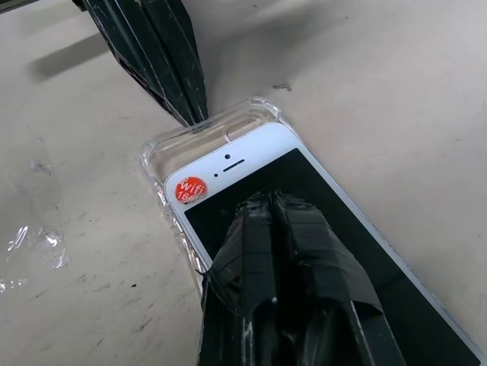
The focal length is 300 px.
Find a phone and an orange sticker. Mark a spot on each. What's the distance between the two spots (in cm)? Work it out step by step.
Phone: pixel (269, 158), depth: about 11.9 cm
Orange sticker: pixel (190, 190), depth: about 11.3 cm
Difference across the image: about 3.3 cm
Depth difference = 11.9 - 11.3 = 0.6 cm
Straight-line distance = sqrt(difference across the image^2 + depth difference^2) = sqrt(3.3^2 + 0.6^2) = 3.4 cm
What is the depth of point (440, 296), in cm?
10.3
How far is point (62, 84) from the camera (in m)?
0.137
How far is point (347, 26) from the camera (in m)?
0.146
